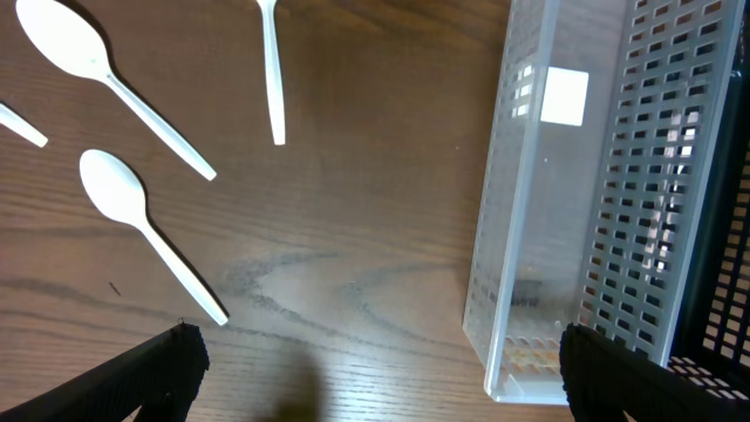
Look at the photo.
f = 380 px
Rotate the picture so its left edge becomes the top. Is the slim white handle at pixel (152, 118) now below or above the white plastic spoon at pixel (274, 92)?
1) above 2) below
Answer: 1
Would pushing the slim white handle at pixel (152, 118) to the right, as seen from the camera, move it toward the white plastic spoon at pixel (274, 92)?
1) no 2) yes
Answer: 2
